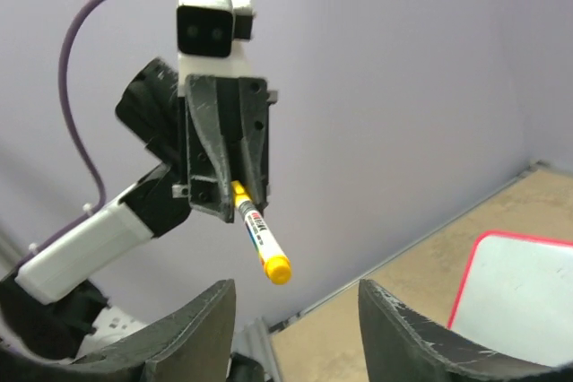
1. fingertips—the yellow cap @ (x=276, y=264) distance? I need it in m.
Approx. 0.019 m
